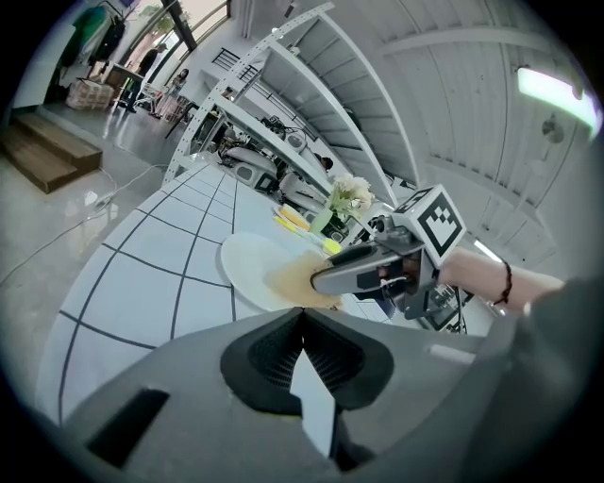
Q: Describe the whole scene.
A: A gripper hangs over a white table with a round white plate and a tan item on it, while a second hand-held gripper with a black and white marker reaches in from the right. White flowers and some yellow items sit beyond the plate. Behind them is a large room with white metal shelving, wooden steps, hanging clothes and people in the distance.
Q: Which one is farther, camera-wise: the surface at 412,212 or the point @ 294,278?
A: It's the point @ 294,278.
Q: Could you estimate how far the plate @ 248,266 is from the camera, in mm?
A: Close to 180 mm.
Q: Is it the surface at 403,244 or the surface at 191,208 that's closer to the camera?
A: The surface at 403,244, I think.
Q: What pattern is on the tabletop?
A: The white tabletop has a grid of dark lines.
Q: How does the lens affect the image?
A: The wide fisheye lens bends the scene and leaves dark, rounded corners.
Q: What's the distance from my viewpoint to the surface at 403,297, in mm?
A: Its depth is about 150 mm.
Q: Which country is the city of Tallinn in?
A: Estonia
